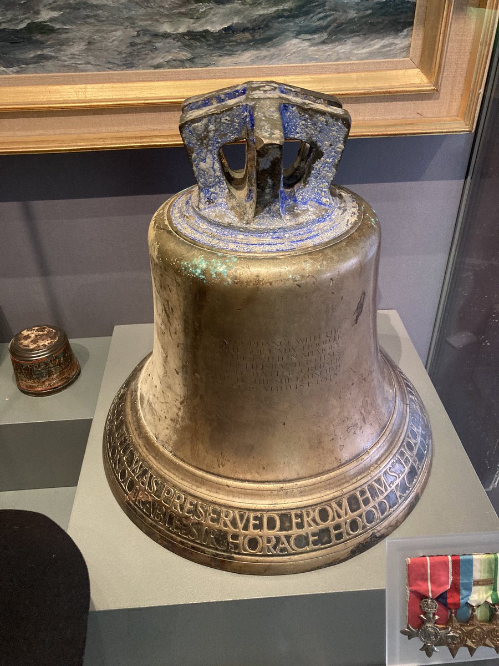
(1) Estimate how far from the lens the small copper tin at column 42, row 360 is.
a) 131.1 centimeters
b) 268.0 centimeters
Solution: a
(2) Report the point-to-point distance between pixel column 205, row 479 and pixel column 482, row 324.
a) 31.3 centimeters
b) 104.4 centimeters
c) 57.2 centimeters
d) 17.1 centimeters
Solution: c
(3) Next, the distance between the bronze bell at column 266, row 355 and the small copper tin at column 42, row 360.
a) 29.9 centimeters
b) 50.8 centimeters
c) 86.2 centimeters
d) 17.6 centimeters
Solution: b
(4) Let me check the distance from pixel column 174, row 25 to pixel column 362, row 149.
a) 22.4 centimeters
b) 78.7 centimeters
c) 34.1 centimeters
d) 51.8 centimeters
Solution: c
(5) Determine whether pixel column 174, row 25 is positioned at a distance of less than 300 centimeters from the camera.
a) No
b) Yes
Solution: b
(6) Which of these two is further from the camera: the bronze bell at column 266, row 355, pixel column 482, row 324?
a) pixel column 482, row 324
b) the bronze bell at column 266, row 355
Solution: a
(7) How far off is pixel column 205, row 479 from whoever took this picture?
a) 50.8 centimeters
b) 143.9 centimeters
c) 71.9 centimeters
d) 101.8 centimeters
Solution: d
